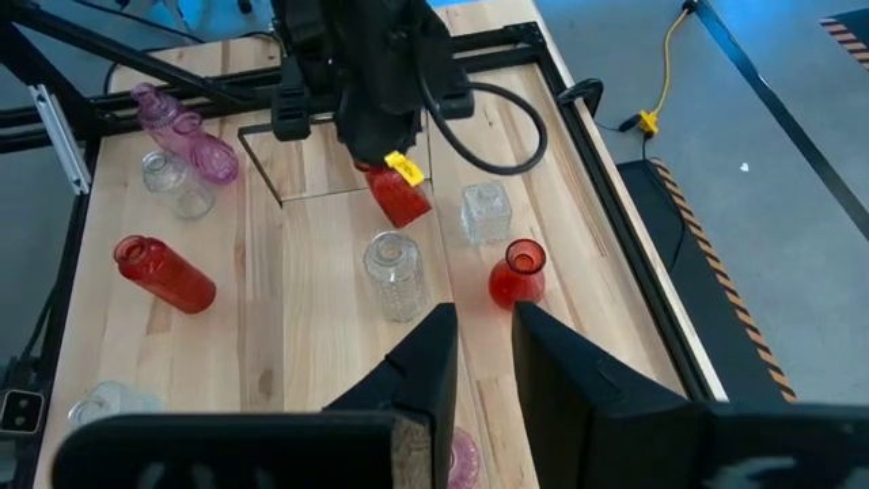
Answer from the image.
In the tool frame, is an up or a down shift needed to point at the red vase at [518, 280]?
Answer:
down
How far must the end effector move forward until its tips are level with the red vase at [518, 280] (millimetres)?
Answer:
~344 mm
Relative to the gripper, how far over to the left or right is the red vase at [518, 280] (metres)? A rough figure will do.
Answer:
right: 0.07 m
